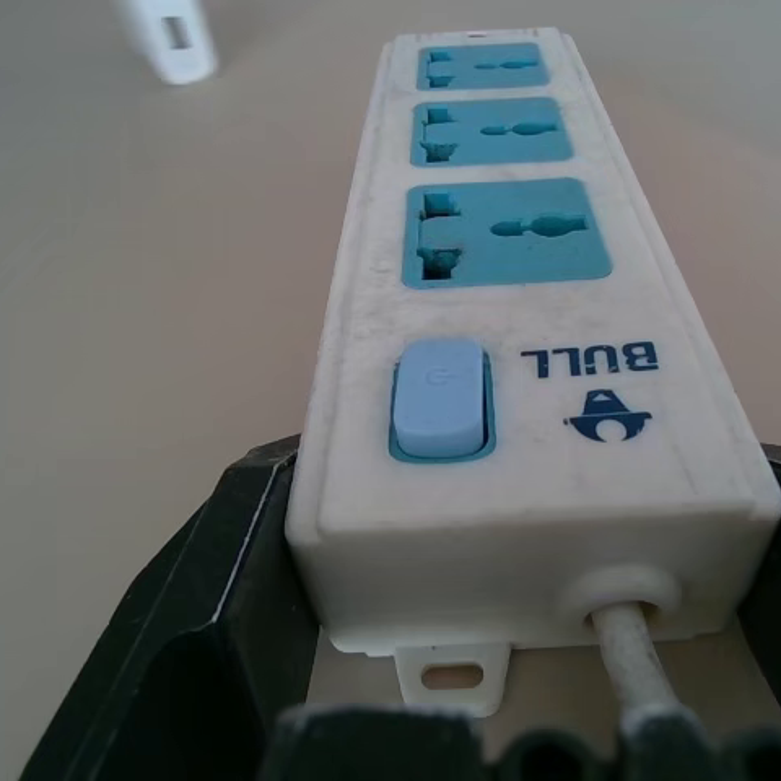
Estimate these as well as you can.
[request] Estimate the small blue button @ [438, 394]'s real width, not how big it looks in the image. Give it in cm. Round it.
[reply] 1 cm wide.
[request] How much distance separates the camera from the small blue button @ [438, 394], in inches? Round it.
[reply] I'd estimate 3 in.
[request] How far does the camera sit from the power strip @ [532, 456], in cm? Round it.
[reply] 7 cm.
